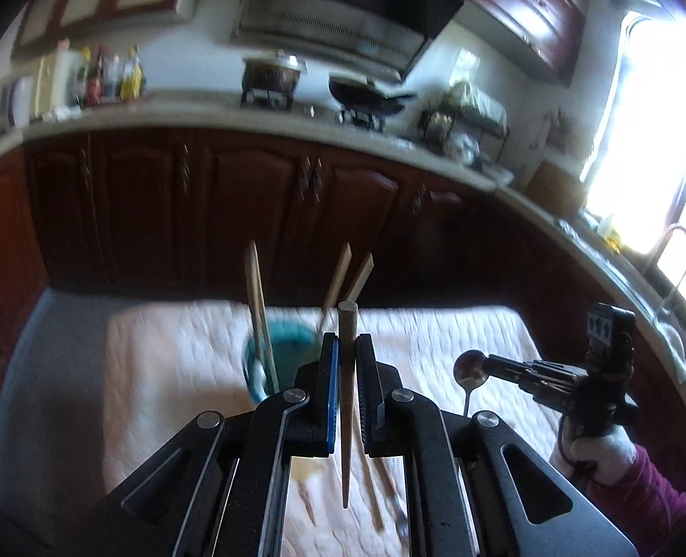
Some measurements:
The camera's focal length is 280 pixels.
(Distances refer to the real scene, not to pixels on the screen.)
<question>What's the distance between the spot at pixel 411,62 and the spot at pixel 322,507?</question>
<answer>158.2 centimeters.</answer>
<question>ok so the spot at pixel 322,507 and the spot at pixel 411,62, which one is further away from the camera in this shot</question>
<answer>The spot at pixel 411,62.</answer>
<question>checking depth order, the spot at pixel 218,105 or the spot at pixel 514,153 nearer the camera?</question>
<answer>The spot at pixel 218,105.</answer>
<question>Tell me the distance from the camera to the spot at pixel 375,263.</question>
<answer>117.6 centimeters.</answer>
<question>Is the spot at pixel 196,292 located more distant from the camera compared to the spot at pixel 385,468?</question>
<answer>Yes.</answer>
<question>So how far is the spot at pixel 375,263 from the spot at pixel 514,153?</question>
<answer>123.2 centimeters.</answer>
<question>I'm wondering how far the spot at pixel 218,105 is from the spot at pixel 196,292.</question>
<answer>73.5 centimeters.</answer>
